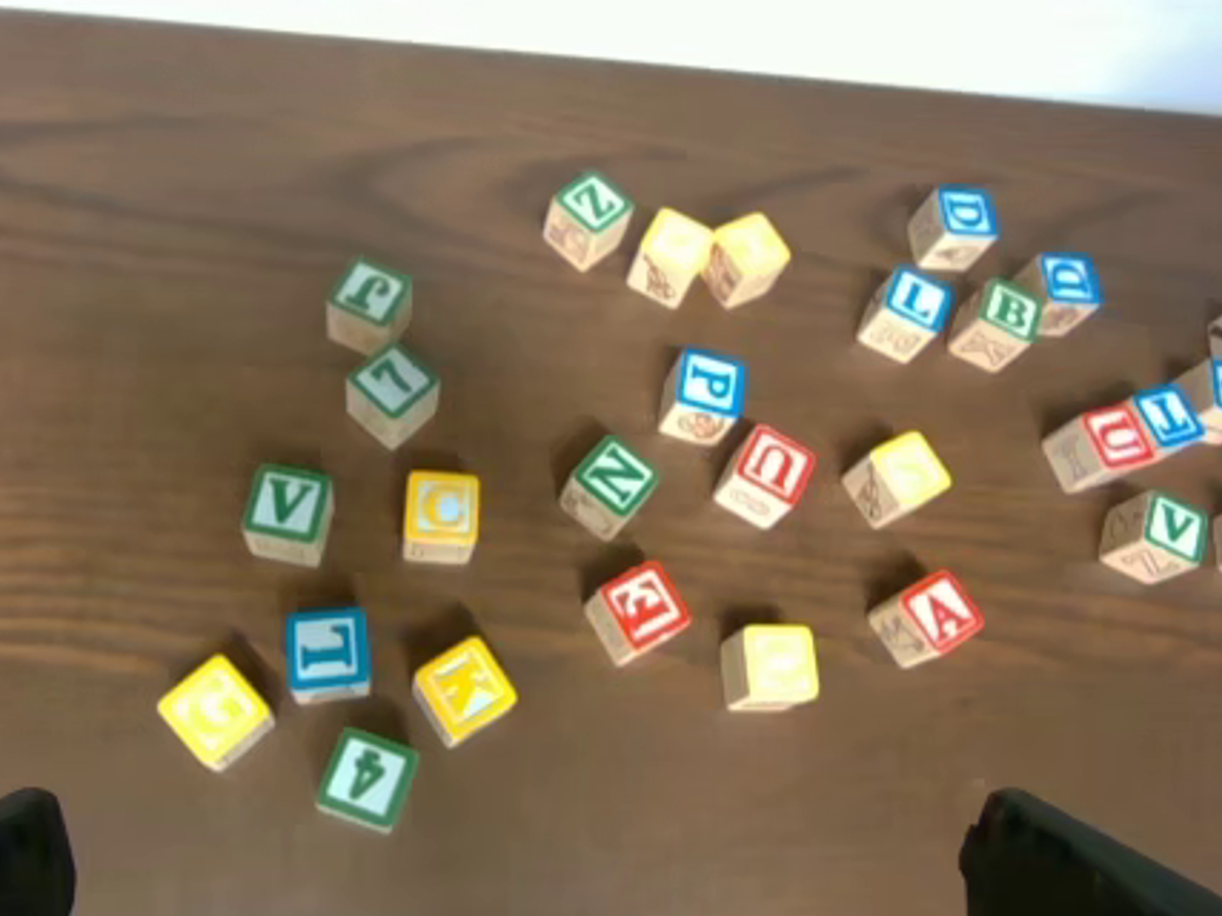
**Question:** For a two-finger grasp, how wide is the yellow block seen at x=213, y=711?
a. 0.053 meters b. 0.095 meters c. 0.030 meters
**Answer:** c

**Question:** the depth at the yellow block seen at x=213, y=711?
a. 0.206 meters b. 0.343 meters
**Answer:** b

